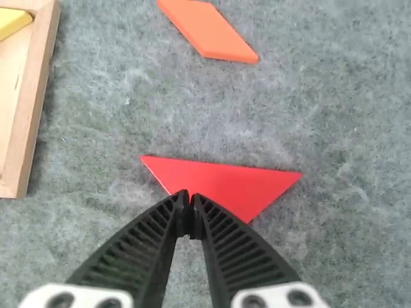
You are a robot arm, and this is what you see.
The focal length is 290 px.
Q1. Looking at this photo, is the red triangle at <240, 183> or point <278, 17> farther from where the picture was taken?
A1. The farther one is point <278, 17>.

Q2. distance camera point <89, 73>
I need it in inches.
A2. It's 7.1in away.

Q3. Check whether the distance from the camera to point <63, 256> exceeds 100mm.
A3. Yes

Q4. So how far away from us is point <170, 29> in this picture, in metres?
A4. It's about 0.190m away.

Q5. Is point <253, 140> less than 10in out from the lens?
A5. Yes

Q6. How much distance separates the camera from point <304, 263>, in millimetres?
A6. Depth: 168mm.

